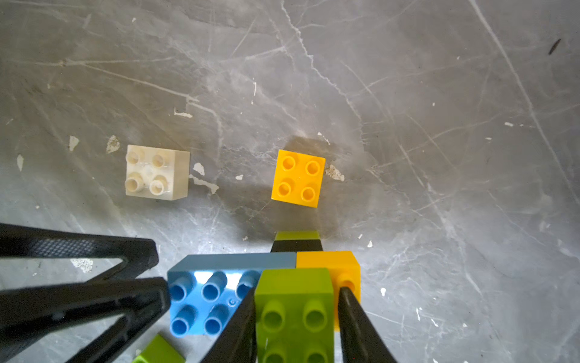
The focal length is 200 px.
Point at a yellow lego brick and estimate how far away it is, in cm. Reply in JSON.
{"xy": [299, 168], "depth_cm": 13.3}
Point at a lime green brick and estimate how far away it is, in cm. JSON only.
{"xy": [294, 294], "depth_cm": 7.7}
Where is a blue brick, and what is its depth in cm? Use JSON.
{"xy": [210, 281], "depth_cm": 9.8}
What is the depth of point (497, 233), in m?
0.156
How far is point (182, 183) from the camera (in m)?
0.147
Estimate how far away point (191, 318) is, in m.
0.102
